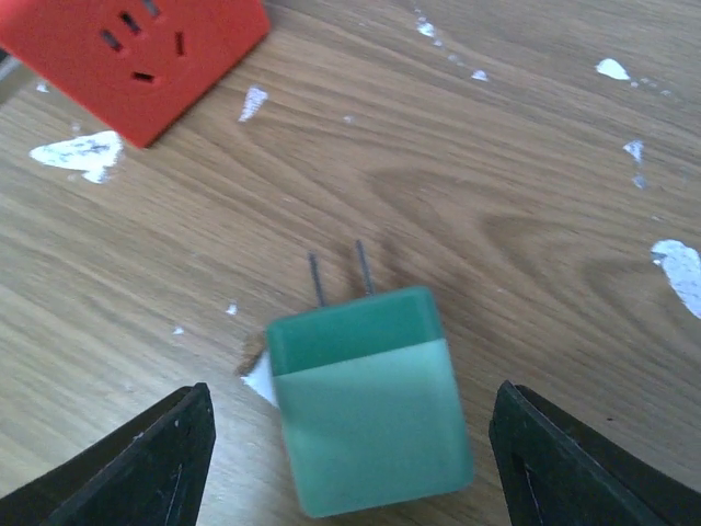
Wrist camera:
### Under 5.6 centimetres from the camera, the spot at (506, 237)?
nope

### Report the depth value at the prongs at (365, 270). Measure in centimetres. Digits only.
12.5

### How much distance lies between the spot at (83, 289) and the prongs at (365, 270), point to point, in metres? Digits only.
0.089

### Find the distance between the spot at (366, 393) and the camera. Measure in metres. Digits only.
0.093

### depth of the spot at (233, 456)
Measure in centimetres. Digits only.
12.0

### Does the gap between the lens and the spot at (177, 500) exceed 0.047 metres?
yep

